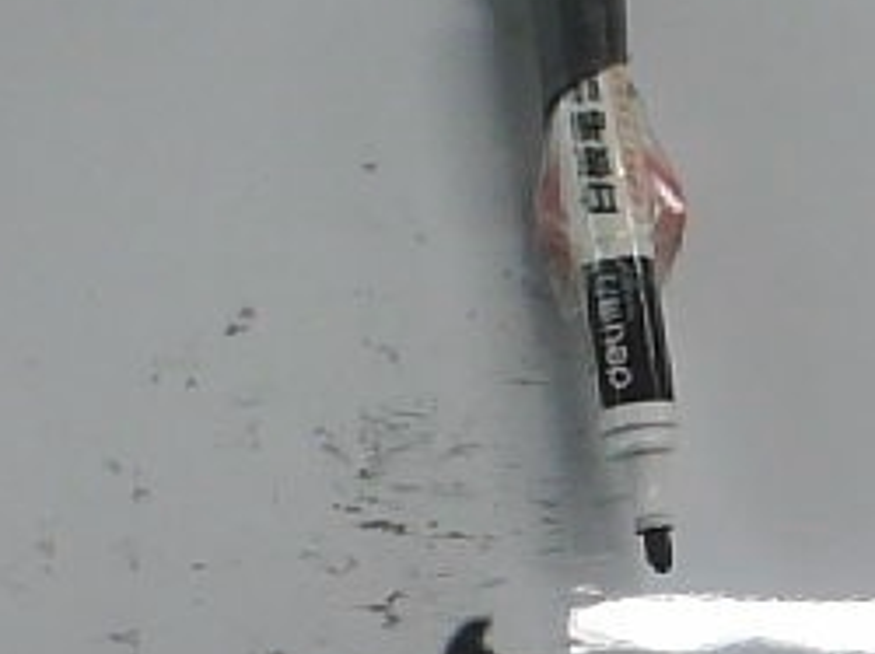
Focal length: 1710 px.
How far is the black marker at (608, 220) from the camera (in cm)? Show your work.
Real span ≈ 3.0 cm
Endpoints: (540, 237), (683, 203)
Span in the image = √((683 − 540)² + (237 − 203)²) = 147 px
Distance from the camera = focal length × real span / span in the image = 1710 × 3.0 / 147 = 34.9 cm
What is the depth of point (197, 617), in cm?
33.5
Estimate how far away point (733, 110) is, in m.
0.353
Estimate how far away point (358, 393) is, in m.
0.343
